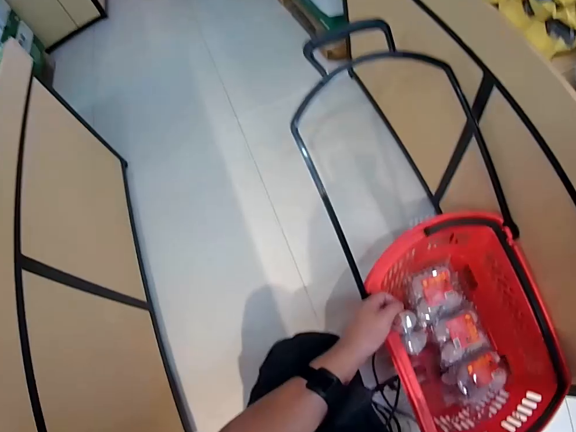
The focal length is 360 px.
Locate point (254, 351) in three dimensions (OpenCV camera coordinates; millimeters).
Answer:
(-86, 367, 921)

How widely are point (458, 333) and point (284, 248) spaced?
52.7 centimetres

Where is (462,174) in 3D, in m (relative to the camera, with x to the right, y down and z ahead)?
(0.391, -0.090, 0.728)

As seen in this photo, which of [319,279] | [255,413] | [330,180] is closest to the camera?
[255,413]

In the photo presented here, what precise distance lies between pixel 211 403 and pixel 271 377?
0.424 metres

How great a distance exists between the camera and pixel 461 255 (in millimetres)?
757

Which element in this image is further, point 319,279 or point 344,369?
point 319,279

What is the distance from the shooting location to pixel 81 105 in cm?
141.8

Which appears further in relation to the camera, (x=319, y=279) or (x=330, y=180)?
(x=330, y=180)

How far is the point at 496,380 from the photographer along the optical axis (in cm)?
61.3

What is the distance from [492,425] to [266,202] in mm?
850

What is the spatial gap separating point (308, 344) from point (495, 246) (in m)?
0.408

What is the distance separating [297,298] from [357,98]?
69.3 centimetres

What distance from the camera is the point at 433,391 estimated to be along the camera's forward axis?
30.29 inches

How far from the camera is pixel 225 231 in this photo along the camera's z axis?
1046 millimetres

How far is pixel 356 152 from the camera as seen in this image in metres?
1.144

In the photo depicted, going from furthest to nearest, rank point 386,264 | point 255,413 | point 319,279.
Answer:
point 319,279, point 386,264, point 255,413

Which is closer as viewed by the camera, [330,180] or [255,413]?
[255,413]

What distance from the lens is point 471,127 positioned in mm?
607

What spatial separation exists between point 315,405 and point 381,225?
66.8 centimetres

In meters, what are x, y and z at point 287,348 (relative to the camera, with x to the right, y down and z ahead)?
(0.001, 0.233, 0.601)

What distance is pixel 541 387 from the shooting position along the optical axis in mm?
515

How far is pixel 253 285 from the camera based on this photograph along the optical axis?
3.221ft
